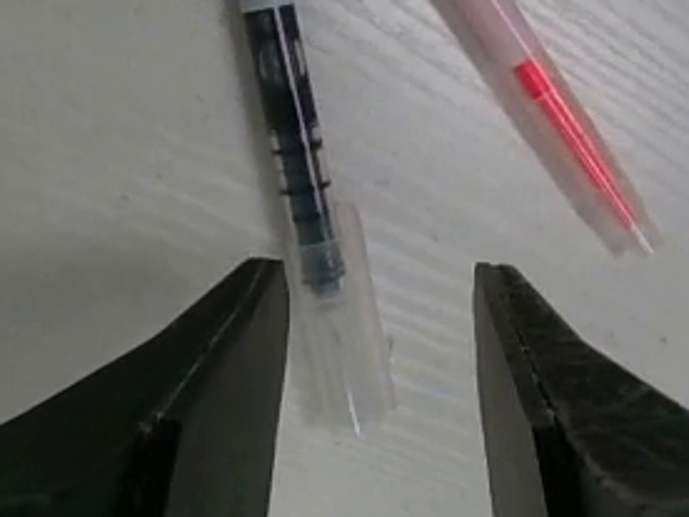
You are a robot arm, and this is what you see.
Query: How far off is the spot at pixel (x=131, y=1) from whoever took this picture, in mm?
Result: 173
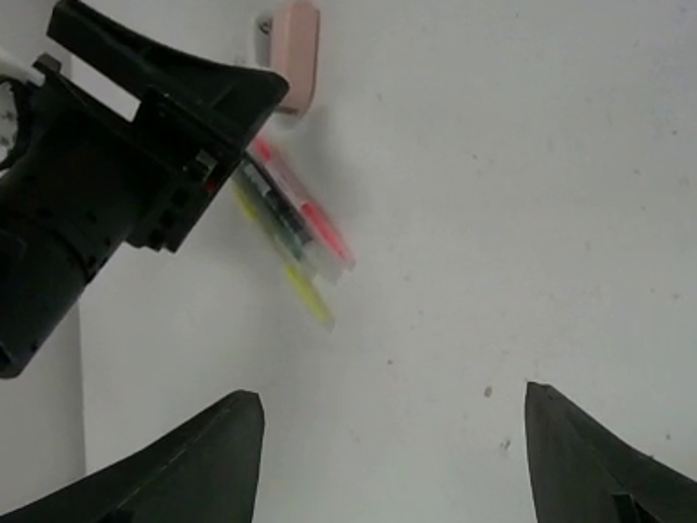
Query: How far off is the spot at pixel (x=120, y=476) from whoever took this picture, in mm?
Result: 98
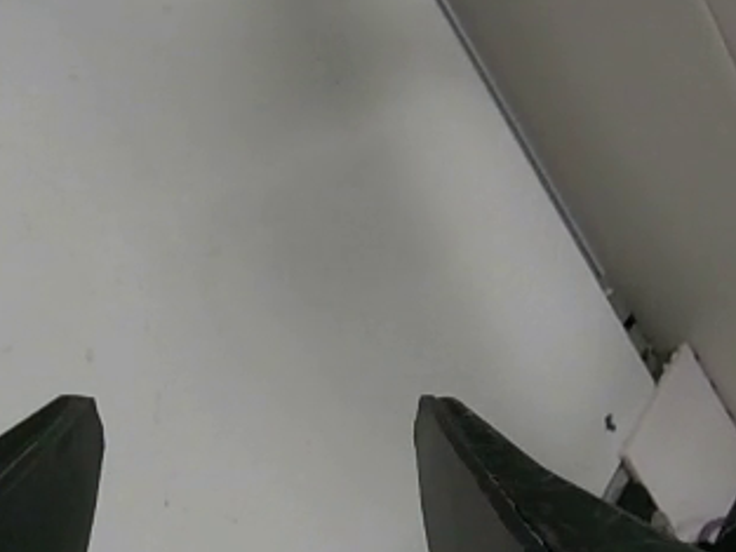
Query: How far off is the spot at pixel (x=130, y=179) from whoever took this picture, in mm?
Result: 400
